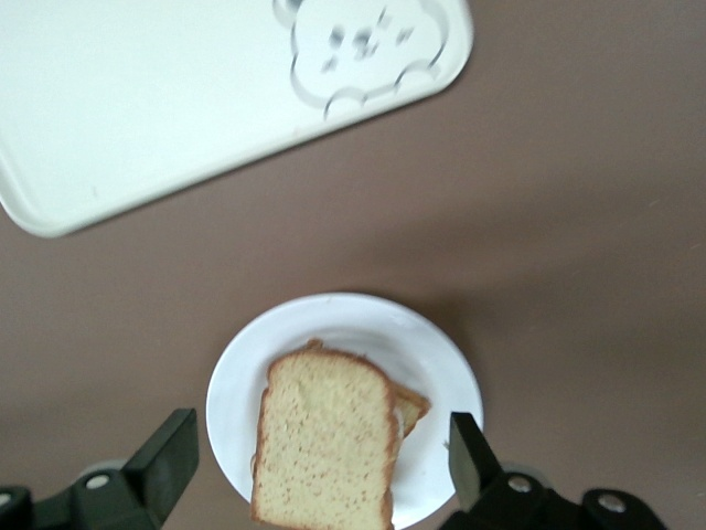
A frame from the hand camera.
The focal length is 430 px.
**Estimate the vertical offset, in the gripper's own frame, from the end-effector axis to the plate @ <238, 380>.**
5.7 cm down

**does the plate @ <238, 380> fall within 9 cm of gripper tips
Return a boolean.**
False

